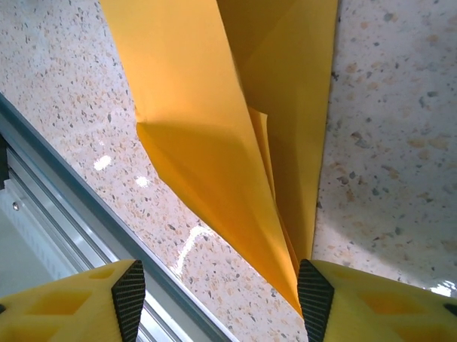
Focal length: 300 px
### How far is the paper at [266, 38] laterally from where the fingertips are?
right 15 millimeters

### Distance the end effector must still advance to come level with the paper at [266, 38]?
~41 millimeters

### In the gripper frame, how far must I translate up or down so I'm aligned with the paper at [266, 38]?
up 66 millimeters

